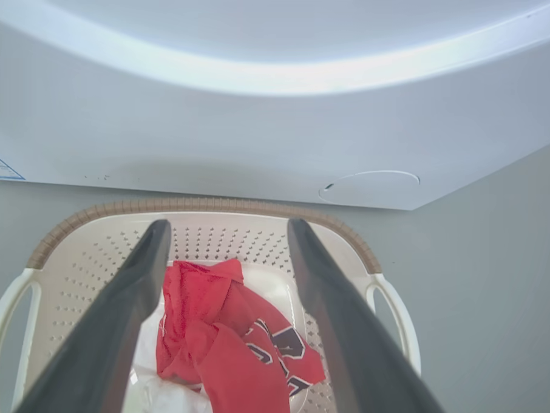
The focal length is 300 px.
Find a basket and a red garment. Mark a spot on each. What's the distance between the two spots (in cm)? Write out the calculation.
Basket: at (224, 228), depth ~ 31.1 cm
Red garment: at (224, 328), depth ~ 29.7 cm
Difference in the image plane ~ 9.9 cm
Depth difference = 31.1 - 29.7 = 1.4 cm
Total distance = sqrt(difference in the image plane**2 + depth difference**2) = sqrt(9.9**2 + 1.4**2) = 10.0 cm
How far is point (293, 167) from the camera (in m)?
0.325
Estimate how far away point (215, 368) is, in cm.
27.7
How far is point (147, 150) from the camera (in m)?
0.302
